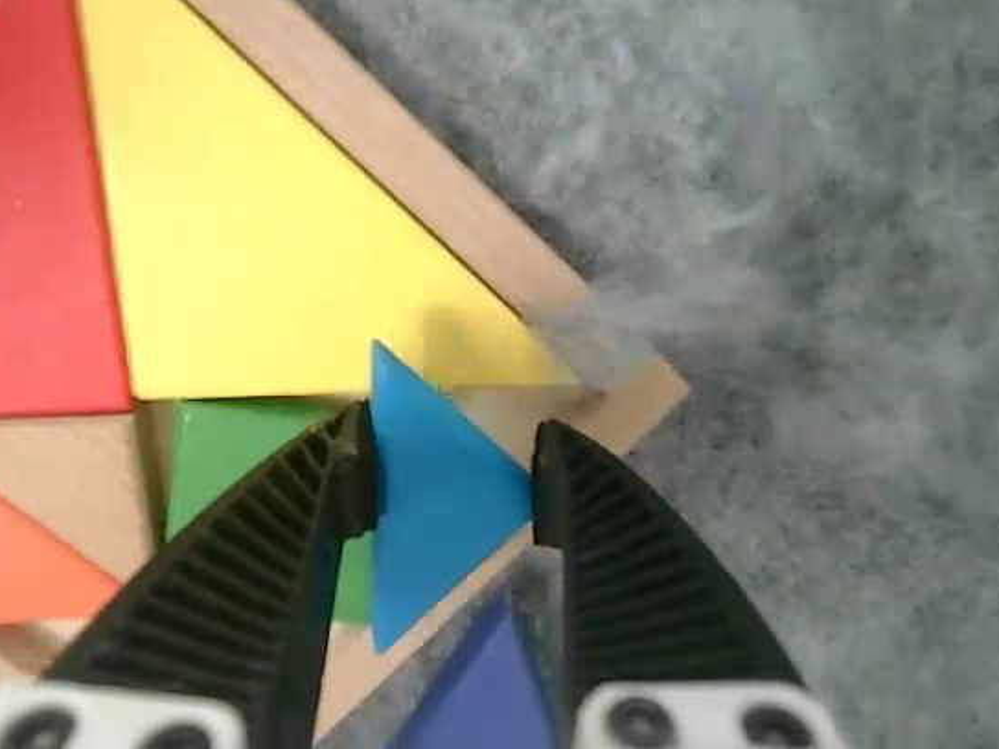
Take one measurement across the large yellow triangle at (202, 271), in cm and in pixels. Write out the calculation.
True size ~ 4.4 cm
Edge pixels: (127, 352), (328, 136)
Size in the image = sqrt((328 - 127)**2 + (352 - 136)**2) = 295 px
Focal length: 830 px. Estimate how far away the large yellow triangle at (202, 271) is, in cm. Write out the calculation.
Depth = focal length * true size / size in the image = 830 * 4.4 / 295 = 12.4 cm
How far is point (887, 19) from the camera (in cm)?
12.7
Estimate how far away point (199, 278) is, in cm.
12.4
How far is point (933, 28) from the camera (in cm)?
12.7
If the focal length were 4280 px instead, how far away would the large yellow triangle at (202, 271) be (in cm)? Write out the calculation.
Depth = focal length * true size / size in the image = 4280 * 4.4 / 295 = 63.8 cm
